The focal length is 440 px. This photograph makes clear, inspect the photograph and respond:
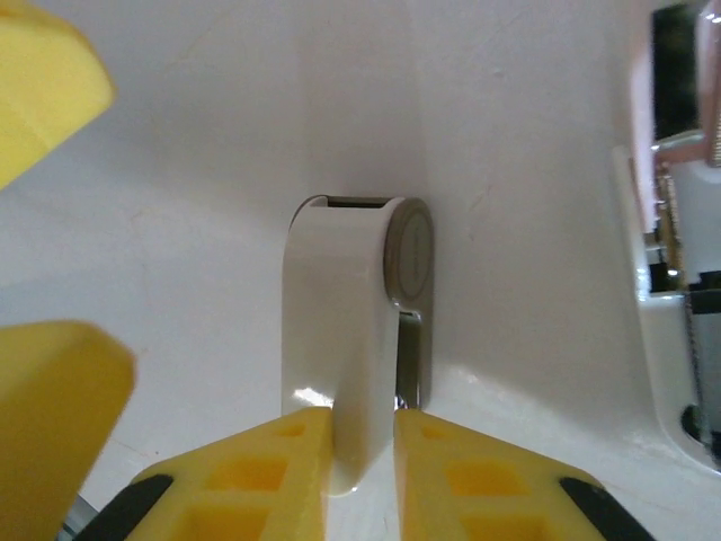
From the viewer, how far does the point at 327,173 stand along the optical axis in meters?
0.122

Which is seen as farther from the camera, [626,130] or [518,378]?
[518,378]

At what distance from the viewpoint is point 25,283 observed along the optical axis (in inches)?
8.55

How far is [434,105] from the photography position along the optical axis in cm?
10.5

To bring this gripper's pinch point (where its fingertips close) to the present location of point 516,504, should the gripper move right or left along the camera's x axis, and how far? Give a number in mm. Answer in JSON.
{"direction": "right", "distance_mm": 19}

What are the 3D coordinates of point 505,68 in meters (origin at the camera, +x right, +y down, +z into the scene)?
(0.032, -0.044, 0.096)

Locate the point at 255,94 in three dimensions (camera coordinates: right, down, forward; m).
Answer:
(-0.030, -0.051, 0.129)

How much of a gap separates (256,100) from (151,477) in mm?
103

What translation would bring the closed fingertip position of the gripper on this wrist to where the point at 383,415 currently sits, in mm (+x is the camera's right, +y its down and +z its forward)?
(4, -2, 2)

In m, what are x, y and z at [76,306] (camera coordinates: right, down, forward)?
(-0.128, 0.016, 0.198)

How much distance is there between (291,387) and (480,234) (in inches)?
2.20

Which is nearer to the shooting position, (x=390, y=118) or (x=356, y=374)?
(x=356, y=374)

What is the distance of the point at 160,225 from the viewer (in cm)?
16.0

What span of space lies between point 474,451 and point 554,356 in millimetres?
42

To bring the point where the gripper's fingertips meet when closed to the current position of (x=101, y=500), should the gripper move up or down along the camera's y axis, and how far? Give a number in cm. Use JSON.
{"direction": "down", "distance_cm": 8.3}

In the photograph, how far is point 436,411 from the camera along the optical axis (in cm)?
12.0

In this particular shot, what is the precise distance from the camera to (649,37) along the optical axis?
8.2 centimetres

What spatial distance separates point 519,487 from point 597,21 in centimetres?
8.7

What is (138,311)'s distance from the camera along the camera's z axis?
17.7 centimetres

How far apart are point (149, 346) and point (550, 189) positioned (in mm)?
158

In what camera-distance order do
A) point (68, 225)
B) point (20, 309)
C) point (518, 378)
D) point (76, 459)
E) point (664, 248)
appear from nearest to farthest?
point (76, 459) → point (664, 248) → point (518, 378) → point (68, 225) → point (20, 309)

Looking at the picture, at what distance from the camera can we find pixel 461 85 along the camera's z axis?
101mm

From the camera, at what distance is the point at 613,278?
93 mm

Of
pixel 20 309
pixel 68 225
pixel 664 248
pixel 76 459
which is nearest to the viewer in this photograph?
pixel 76 459

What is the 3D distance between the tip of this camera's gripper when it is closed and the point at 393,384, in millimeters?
12

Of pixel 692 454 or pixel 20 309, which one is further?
pixel 20 309
